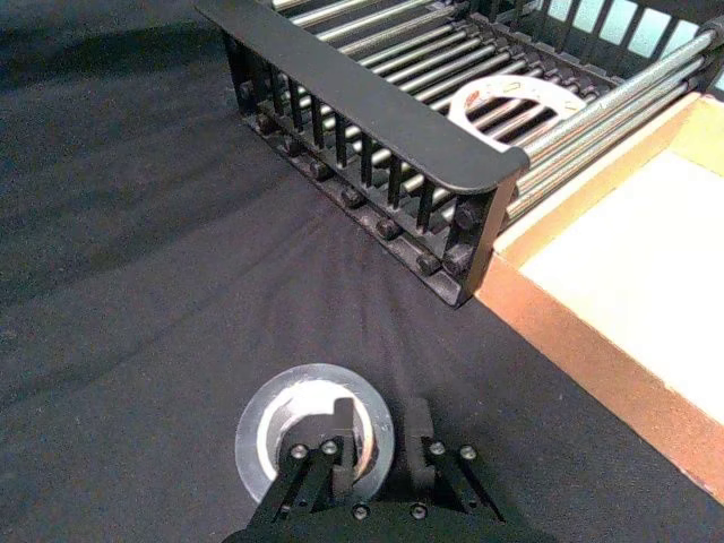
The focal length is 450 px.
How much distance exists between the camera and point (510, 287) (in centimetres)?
20.6

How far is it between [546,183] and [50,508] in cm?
25.5

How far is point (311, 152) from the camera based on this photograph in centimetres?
29.2

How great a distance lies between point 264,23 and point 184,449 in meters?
0.214

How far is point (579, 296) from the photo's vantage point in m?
0.231

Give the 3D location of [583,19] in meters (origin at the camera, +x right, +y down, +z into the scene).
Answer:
(0.207, -0.245, 0.419)

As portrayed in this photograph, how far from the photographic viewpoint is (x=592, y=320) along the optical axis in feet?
0.730

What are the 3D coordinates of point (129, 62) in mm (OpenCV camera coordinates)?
(-204, -187, 383)

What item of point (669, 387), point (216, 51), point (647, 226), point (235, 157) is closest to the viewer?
point (669, 387)

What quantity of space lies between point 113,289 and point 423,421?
17.7cm

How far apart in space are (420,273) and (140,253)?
158 millimetres

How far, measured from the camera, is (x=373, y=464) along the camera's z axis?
17.2 centimetres

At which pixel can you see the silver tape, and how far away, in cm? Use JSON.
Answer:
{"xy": [257, 436], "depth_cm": 17.9}

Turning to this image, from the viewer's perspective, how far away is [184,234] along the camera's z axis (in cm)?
26.0

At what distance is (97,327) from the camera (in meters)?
0.222

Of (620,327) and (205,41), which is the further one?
(205,41)

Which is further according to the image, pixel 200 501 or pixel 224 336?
pixel 224 336

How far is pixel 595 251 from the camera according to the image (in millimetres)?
250
